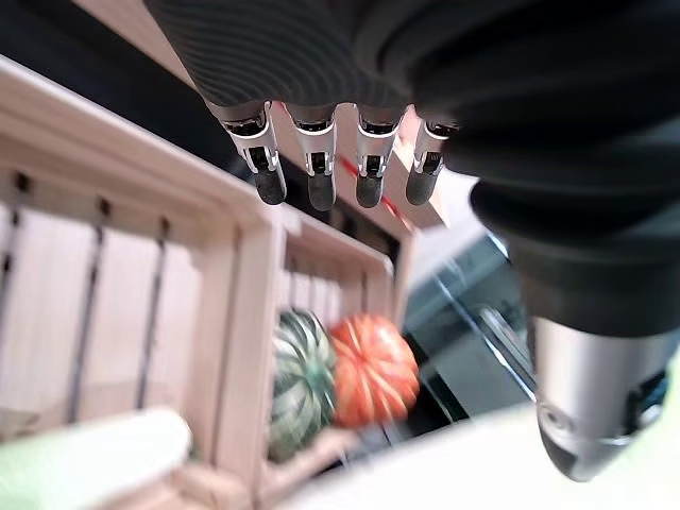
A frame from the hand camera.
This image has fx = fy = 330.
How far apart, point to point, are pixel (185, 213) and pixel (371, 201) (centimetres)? That's roughly 39.7 cm.
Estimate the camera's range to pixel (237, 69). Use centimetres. I'd estimate 6.9 cm.
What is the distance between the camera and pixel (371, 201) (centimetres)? Roughly 18.4 cm from the viewpoint.
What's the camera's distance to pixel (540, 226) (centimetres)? It's roughly 6.5 cm from the lens.
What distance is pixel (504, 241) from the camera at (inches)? Maybe 2.9 in.
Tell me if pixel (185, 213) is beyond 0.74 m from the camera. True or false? False.
